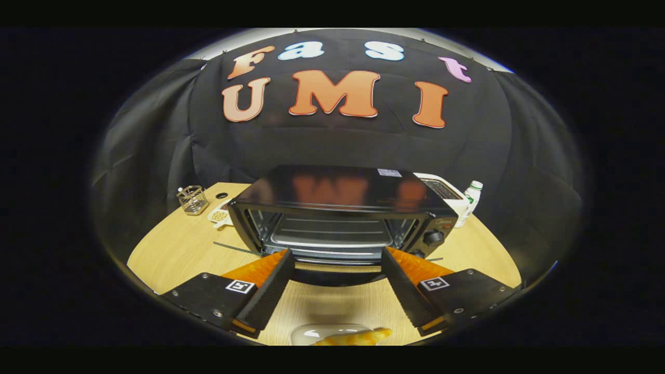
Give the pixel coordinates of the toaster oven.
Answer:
[340,218]

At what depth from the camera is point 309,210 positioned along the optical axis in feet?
0.758

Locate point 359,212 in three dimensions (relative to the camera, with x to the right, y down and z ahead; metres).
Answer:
(0.032, 0.030, 0.232)

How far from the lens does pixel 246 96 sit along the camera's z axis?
64.3cm

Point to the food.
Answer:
[358, 338]

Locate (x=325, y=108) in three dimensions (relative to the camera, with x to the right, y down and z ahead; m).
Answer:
(-0.050, -0.439, 0.667)

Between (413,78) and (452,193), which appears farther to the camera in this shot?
(413,78)

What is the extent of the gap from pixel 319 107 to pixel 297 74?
0.751 ft

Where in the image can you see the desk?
[171,249]

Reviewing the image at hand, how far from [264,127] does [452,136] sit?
933mm

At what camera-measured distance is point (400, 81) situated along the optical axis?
1.793ft

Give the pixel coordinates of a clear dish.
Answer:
(322, 332)

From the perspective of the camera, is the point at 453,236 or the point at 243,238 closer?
the point at 243,238

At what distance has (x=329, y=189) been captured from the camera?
0.960 ft

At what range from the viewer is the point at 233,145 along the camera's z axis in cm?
80.9

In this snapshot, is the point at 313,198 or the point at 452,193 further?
the point at 452,193

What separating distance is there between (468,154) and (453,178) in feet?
0.606

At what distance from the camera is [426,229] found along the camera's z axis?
0.237 meters

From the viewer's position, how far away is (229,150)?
0.827 metres

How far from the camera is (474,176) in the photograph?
718mm

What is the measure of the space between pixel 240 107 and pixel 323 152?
551 millimetres
